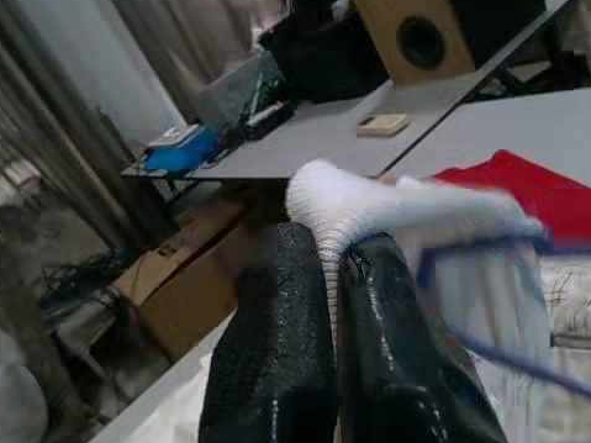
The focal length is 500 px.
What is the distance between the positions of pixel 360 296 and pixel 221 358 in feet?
0.069

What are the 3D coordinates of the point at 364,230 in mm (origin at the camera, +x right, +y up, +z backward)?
(12, -2, -88)

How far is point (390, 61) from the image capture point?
3.296 feet

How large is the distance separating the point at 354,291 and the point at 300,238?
0.045 feet

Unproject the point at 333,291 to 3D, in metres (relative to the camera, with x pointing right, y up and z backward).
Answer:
(0.006, -0.011, -0.081)

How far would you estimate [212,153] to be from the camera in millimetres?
1323

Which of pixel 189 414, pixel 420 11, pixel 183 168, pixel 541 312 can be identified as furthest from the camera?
pixel 183 168

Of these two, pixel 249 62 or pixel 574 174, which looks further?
pixel 249 62

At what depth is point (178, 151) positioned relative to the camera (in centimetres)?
129.8

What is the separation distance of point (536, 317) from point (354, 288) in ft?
0.474

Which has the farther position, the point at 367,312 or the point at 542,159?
the point at 542,159

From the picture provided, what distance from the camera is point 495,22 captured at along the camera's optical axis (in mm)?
885

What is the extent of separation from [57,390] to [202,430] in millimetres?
1196

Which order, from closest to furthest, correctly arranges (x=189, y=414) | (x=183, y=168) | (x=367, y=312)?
(x=367, y=312) < (x=189, y=414) < (x=183, y=168)

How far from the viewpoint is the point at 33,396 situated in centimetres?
104.7

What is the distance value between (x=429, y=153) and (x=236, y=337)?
0.687m

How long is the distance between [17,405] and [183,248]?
1.709ft

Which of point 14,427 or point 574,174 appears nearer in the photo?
point 574,174

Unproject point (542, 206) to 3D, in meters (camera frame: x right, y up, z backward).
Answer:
(0.230, 0.014, -0.470)

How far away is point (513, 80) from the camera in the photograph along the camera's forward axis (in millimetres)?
1014

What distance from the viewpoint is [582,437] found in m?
0.231

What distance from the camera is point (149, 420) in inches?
20.08

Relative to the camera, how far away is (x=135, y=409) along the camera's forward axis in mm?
557
